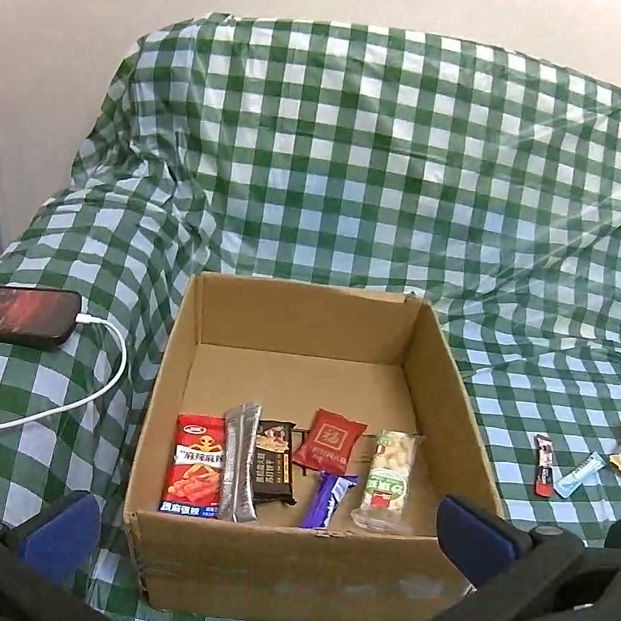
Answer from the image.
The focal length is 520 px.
**Question:** which way does the red packet need to move to get to the open cardboard box located at x=456, y=394? left or right?
**Answer:** Right

**Question:** In image coordinates, must the open cardboard box located at x=456, y=394 move up or down to reach the purple bar located at x=330, y=498?
**Answer:** Down

**Question:** Based on the photo, is the small red pouch narrow enough to grip with fingers that open to 0.079 meters? (Y/N)
**Answer:** Y

**Question:** If the robot picked up the red packet, which horizontal direction would it need to carry it to reach the nut bar located at x=387, y=481?
**Answer:** Right

**Question:** Horizontally in the image, is the small red pouch on the left or the right of the red packet?
**Answer:** Right

**Question:** hey, in this photo is the purple bar located at x=330, y=498 on the left or right side of the red packet?
**Answer:** Right

**Question:** Please state how far the silver stick located at x=240, y=463 has to travel left/right, up/down and forward/back, in directions relative to the camera, to get to the red packet located at x=194, y=472. [m]
**Answer:** Left 0.043 meters, down 0.009 meters and forward 0.003 meters

